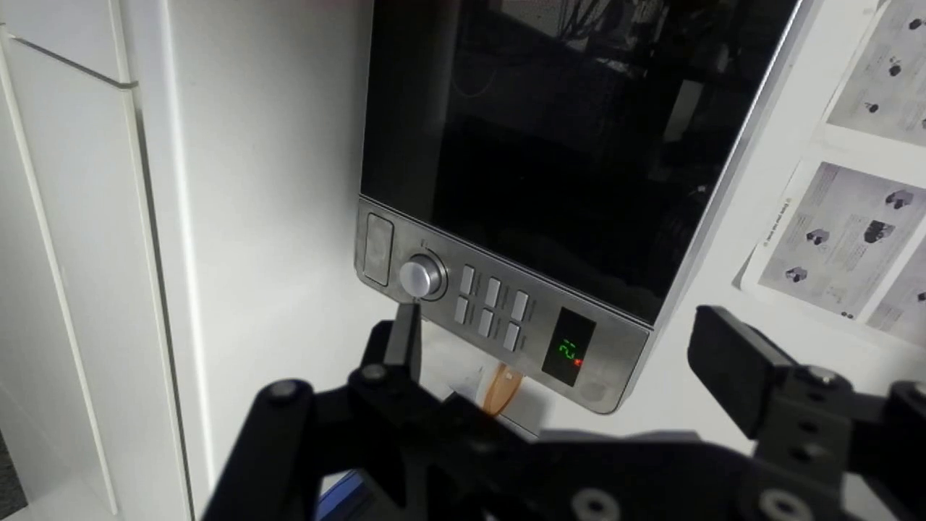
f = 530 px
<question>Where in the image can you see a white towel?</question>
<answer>This image doesn't seem to have a white towel in it.</answer>
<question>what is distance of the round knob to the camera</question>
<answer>around 14.6 inches</answer>
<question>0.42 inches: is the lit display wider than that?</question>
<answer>yes</answer>
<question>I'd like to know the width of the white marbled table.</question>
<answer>There isn't a white marbled table in this view.</answer>
